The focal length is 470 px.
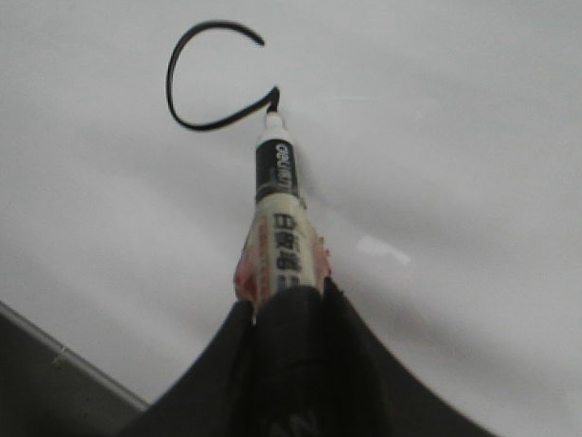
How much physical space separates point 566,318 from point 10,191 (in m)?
0.318

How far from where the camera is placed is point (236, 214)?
0.748 ft

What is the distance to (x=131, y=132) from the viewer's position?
0.231m

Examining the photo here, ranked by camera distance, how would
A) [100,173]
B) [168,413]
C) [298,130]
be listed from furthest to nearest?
[100,173] → [298,130] → [168,413]

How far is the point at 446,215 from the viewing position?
0.183 meters

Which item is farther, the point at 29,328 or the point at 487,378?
the point at 29,328

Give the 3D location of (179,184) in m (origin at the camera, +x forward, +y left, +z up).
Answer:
(0.234, 0.056, 0.017)

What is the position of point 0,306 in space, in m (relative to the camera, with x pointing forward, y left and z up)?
(0.411, 0.252, -0.076)

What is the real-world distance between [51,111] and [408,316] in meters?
0.208

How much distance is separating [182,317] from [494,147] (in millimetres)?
212

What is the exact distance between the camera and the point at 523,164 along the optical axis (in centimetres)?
16.3

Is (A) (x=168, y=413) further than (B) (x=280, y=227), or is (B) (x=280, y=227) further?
(B) (x=280, y=227)

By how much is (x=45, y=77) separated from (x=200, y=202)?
101 mm

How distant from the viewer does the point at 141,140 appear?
0.231 metres

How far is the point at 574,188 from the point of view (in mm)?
159

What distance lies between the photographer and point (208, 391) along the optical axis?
0.249 ft

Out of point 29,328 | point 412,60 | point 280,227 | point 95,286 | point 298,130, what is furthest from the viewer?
point 29,328

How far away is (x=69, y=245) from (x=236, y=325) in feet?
0.830

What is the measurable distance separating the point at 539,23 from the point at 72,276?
1.027ft

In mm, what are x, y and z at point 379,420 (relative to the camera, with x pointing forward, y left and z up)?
(66, -12, -28)

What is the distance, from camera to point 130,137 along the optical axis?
0.233m

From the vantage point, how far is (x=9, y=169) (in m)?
0.294

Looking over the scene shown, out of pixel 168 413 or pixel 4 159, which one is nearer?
pixel 168 413
